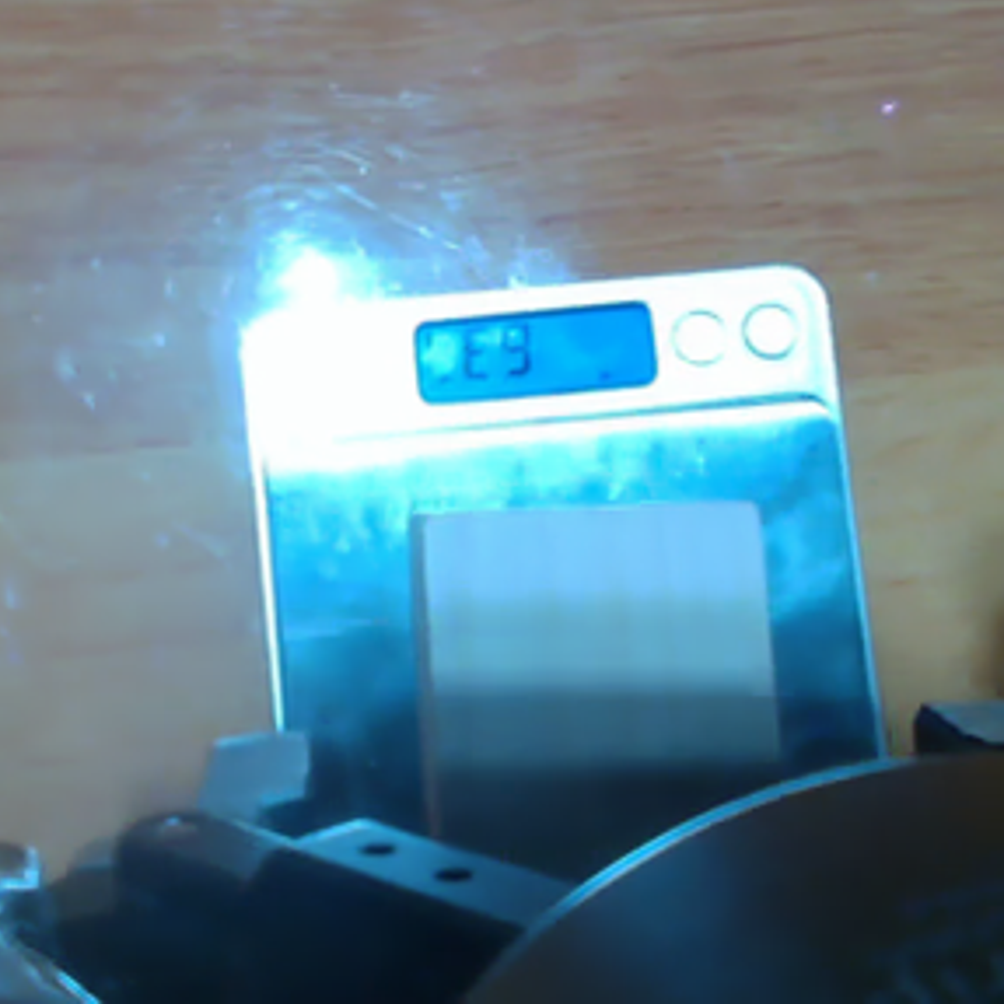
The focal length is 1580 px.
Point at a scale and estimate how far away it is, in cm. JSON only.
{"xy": [571, 634], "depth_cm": 22.4}
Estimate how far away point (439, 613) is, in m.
0.224
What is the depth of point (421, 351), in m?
0.285
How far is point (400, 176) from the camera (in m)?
0.300
